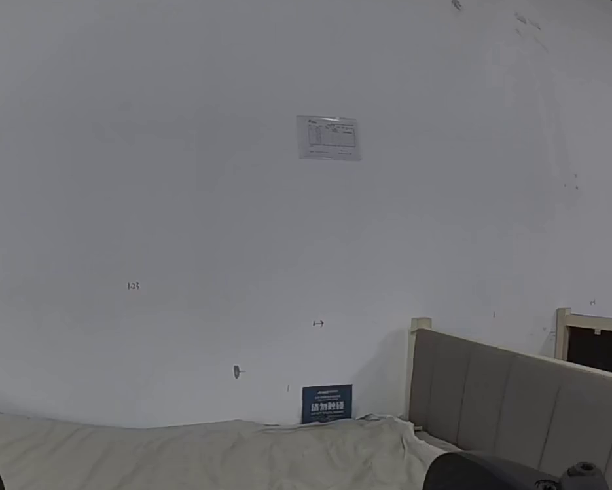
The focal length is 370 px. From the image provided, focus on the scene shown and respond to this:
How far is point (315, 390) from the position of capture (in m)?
1.21

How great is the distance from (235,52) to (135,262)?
2.792ft

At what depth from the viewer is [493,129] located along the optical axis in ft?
4.82

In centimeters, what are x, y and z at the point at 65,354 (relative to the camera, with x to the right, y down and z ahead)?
(-79.7, 36.8, 102.7)

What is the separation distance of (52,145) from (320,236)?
1.01m

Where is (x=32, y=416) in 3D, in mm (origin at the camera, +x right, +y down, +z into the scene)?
(-943, 608, 964)

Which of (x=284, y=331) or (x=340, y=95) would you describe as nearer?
(x=284, y=331)

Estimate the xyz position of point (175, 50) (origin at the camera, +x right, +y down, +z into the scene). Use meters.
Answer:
(-0.448, -0.738, 1.214)

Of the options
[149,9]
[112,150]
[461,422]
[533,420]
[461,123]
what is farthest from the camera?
[461,123]

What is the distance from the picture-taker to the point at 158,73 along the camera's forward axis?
46.92 inches

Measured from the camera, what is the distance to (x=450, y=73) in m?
1.45

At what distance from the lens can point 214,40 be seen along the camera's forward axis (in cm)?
124.9

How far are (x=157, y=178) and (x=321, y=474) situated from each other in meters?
1.02

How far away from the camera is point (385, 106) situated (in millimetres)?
1364

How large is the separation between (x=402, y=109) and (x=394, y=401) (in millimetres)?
1081

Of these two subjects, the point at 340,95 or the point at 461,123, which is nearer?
the point at 340,95

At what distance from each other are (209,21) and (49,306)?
1222 millimetres

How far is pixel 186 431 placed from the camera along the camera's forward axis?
101.0 cm

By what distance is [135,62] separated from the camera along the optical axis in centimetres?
117.8

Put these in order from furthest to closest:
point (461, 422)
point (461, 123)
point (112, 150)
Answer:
point (461, 123)
point (112, 150)
point (461, 422)

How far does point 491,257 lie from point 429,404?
679 millimetres

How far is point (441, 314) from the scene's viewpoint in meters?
1.33

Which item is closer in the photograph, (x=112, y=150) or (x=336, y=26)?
(x=112, y=150)
